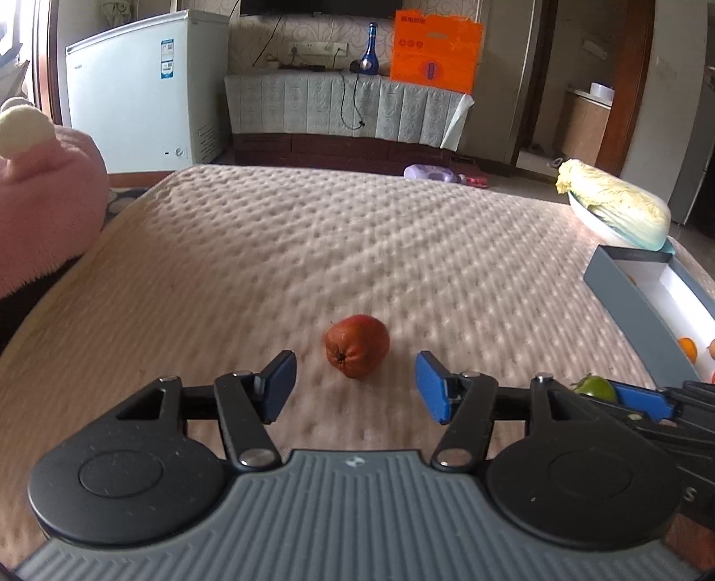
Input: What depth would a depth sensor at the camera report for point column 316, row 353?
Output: about 0.19m
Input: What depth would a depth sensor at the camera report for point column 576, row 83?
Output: about 2.41m
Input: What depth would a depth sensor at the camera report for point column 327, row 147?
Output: about 1.56m
